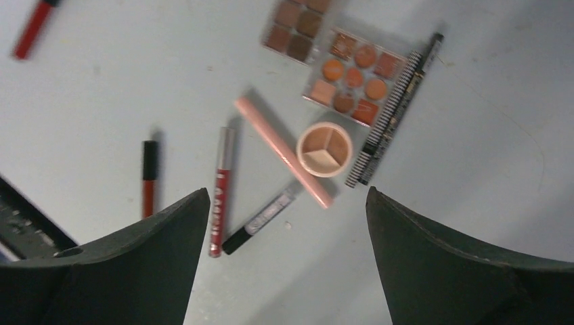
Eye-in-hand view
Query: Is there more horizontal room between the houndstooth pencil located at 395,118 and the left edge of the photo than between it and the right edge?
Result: yes
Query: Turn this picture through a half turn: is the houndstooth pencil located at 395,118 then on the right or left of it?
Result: left
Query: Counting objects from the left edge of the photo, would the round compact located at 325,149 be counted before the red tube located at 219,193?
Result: no
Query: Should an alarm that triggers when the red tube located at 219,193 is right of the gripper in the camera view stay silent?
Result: yes
